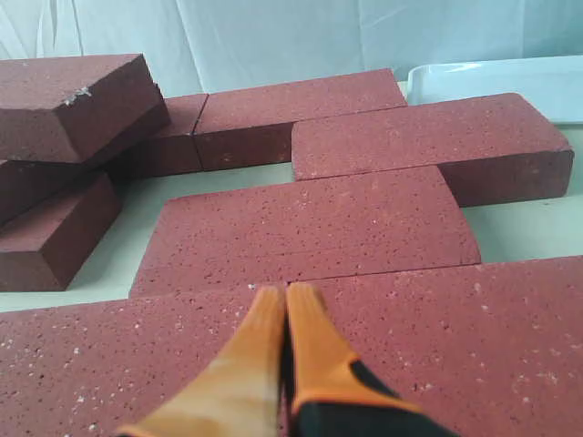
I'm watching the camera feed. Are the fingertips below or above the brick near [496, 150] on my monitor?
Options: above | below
below
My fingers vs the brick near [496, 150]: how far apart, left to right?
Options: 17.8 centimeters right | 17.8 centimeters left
17.8 centimeters right
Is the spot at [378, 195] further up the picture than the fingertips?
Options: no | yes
yes
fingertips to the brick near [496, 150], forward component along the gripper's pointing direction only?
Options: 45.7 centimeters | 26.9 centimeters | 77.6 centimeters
26.9 centimeters
